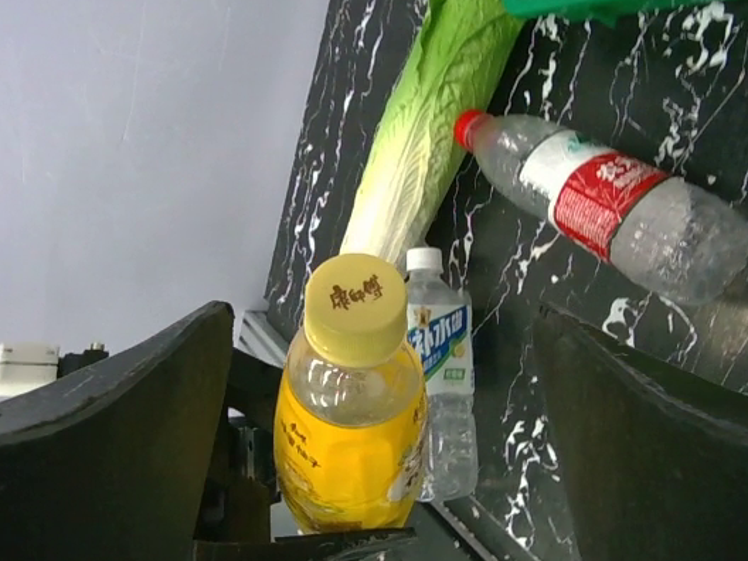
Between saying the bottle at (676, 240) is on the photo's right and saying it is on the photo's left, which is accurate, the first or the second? The first
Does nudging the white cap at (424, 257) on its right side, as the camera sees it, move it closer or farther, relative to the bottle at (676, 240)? Farther
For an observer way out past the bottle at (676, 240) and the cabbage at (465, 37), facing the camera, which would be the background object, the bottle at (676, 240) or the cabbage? The bottle
